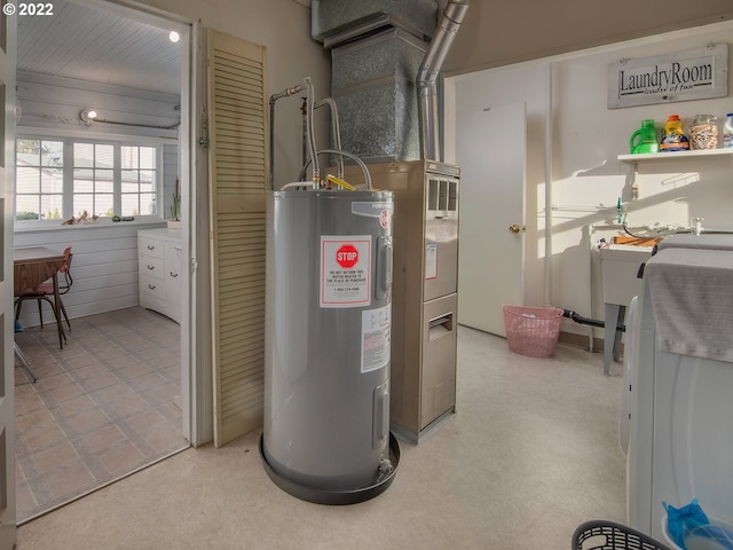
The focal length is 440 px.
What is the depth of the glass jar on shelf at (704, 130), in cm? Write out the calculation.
Endpoints: (704, 114), (704, 150)
True size ≈ 24.9 cm
Size in the image = 150 - 114 = 36 px
Depth = focal length * true size / size in the image = 440 * 24.9 / 36 = 304.3 cm
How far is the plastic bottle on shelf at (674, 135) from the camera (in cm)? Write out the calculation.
Endpoints: (674, 114), (674, 151)
True size ≈ 27.0 cm
Size in the image = 151 - 114 = 37 px
Depth = focal length * true size / size in the image = 440 * 27.0 / 37 = 321.1 cm
